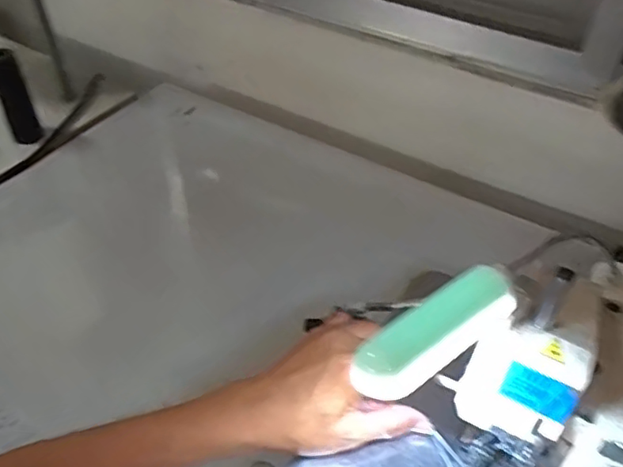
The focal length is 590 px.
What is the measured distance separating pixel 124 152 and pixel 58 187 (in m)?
0.107

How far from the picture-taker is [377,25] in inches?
35.15

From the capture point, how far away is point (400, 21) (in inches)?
33.98

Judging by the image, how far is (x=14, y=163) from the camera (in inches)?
29.02

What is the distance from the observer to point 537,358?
302 mm

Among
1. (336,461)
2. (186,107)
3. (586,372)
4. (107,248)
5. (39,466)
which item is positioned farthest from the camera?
(107,248)

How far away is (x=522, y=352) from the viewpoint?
304 millimetres

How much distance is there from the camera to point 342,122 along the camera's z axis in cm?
101.3

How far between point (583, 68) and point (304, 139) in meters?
0.465

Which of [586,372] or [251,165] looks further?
[251,165]

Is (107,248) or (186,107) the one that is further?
(107,248)

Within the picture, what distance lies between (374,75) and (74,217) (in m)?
0.521

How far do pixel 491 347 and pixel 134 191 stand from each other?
0.772m

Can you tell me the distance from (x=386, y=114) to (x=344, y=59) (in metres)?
0.112

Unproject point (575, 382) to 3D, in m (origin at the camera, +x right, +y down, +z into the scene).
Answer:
(0.132, 0.074, 0.295)

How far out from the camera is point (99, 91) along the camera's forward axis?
85.9 centimetres

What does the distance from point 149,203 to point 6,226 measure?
0.232 m

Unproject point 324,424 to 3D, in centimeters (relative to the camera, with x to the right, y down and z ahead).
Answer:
(0.8, 11.7, 36.2)

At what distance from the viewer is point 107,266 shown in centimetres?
104.4

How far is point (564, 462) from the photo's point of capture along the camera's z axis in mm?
321

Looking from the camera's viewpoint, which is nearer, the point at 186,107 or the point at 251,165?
the point at 186,107

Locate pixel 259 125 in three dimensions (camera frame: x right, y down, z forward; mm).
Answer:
(-87, -181, 986)

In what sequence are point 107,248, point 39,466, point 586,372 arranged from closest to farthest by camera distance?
point 586,372
point 39,466
point 107,248
